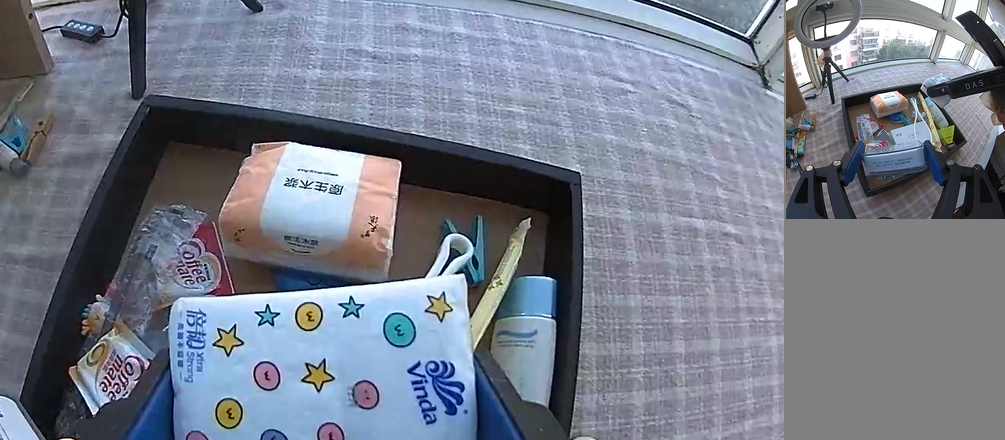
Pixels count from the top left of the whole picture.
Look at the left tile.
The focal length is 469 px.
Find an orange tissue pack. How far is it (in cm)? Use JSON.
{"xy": [311, 208], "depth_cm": 28.7}
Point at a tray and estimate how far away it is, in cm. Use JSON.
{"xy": [81, 257], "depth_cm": 29.9}
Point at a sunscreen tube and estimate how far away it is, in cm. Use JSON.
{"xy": [528, 334], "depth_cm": 27.3}
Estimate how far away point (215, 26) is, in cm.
45.2
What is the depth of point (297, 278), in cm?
31.5
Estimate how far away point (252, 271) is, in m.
0.333
